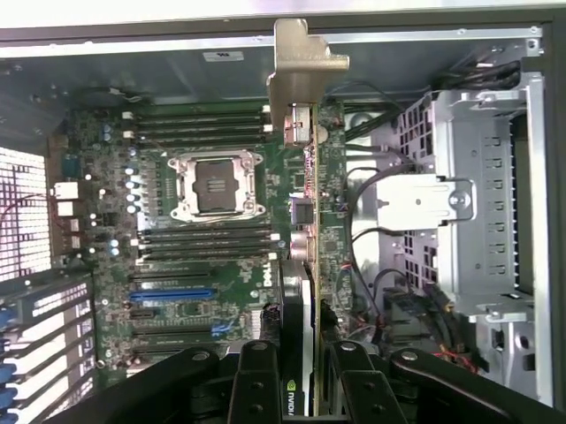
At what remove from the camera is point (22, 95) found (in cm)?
27.7

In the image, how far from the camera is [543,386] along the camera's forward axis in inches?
9.52

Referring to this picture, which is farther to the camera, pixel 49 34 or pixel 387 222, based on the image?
pixel 387 222

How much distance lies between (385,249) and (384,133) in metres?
0.13

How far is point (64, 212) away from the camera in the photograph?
351 millimetres

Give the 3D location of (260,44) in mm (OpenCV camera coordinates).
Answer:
(-15, -115, 233)

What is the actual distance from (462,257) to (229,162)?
0.25 metres

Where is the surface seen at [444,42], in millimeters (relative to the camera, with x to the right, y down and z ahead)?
(114, -122, 242)

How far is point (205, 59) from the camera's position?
0.27 metres

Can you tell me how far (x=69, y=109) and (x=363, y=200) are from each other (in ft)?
1.05

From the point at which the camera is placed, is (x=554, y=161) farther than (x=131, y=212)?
No

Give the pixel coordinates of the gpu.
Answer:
[308, 213]

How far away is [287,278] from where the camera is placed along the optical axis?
5.53 inches

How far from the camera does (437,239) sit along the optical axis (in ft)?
1.02

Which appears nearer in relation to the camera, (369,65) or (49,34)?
(49,34)

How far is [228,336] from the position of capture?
1.260ft

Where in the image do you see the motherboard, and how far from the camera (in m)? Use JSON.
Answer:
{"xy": [213, 257], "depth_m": 0.381}

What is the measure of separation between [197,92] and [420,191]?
0.23 m

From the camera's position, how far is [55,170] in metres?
0.35
